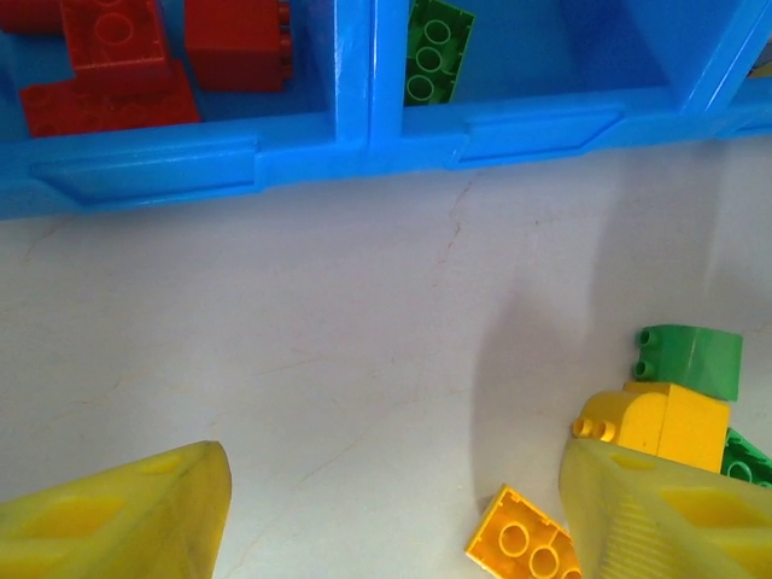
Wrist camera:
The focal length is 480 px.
Operator: fingertips to the left of the green brick at [697, 358]? Answer yes or no.
Robot: yes
Operator: The small red studded plastic brick at [116, 36] is the goal: which vertical direction on screen gets the green brick at [697, 358] there?
Robot: up
Operator: Say left or right: where is the small red studded plastic brick at [116, 36] relative to the gripper in the picture?
Robot: left
